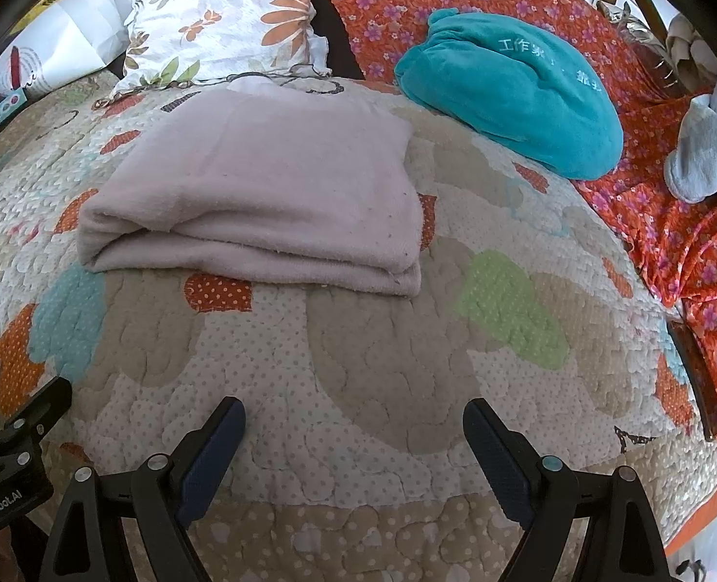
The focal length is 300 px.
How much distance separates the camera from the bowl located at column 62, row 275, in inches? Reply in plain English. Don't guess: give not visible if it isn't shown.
not visible

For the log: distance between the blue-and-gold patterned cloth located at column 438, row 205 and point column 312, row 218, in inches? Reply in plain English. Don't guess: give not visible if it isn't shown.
not visible

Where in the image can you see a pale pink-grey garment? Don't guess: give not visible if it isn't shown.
column 261, row 196

